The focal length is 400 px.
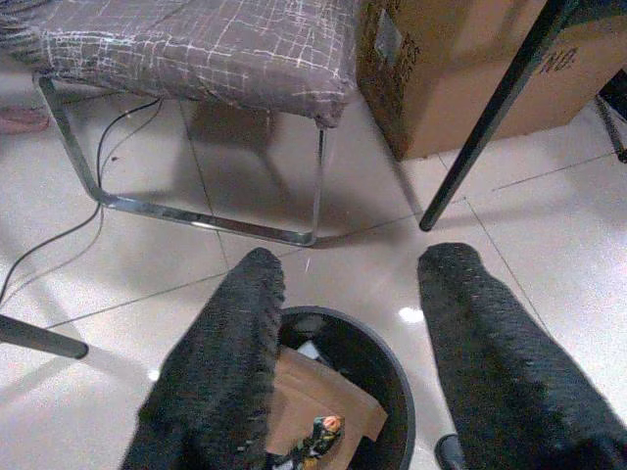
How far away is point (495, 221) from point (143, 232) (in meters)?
0.752

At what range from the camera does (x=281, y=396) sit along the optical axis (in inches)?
22.65

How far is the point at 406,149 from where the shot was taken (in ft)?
2.934

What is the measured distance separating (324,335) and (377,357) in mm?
95

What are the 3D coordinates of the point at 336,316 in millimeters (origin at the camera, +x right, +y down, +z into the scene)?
(28, 103, 509)

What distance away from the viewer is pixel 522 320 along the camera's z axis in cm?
6.8

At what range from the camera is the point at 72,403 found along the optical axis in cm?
66.8

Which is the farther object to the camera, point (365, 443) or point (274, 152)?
point (274, 152)

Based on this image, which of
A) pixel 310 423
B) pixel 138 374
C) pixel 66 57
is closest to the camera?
pixel 66 57

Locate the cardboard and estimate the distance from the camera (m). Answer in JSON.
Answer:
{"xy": [302, 399], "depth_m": 0.576}

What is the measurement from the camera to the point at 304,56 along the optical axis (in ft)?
1.522

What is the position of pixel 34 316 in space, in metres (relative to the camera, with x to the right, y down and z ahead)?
(-0.509, 0.147, 0.723)

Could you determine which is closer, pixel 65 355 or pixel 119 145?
pixel 65 355

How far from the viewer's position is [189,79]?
470mm

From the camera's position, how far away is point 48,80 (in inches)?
21.45

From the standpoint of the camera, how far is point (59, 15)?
1.552ft

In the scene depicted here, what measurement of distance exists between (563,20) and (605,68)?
513 millimetres

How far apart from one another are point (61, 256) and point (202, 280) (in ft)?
0.916
